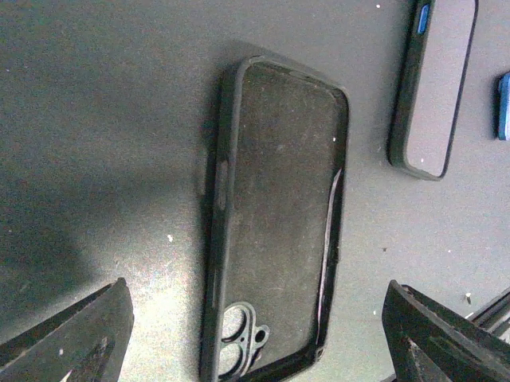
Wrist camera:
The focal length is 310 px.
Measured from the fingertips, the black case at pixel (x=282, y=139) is 3 inches away.
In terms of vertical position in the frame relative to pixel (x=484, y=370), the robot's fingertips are further up.
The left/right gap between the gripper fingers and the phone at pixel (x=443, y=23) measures 5 inches right.
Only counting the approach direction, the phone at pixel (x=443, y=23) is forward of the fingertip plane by 7 inches.
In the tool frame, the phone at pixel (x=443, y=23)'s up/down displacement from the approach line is 3 inches up.
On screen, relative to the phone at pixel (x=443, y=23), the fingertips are lower.
